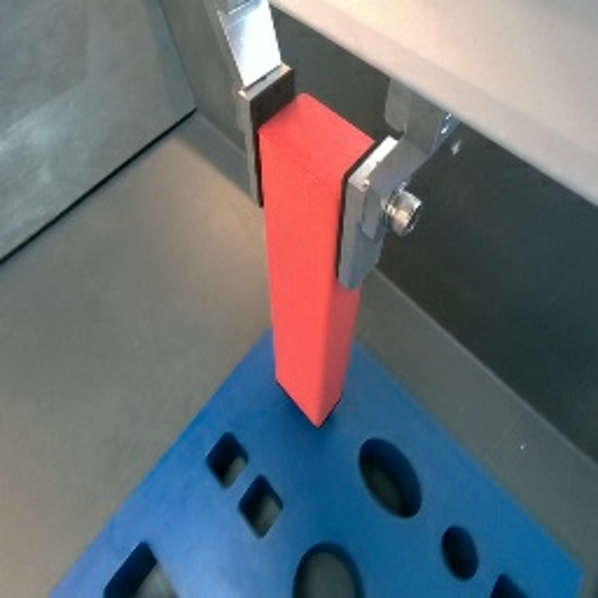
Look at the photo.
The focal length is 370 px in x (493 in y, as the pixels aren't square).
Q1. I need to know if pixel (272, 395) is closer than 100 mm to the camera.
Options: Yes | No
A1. No

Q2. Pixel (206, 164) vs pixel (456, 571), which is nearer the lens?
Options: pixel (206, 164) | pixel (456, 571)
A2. pixel (456, 571)

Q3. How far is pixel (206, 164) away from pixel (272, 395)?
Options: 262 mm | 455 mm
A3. 262 mm

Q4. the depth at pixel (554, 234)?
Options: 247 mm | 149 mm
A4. 247 mm

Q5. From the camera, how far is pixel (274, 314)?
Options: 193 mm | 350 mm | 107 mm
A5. 193 mm

